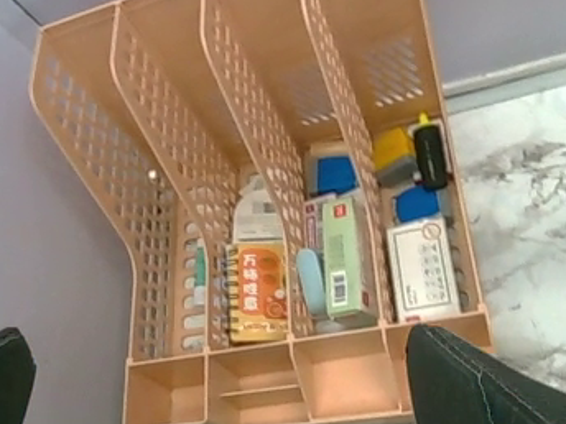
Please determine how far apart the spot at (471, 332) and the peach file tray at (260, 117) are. Approximately 267 millimetres.
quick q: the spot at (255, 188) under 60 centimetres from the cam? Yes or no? No
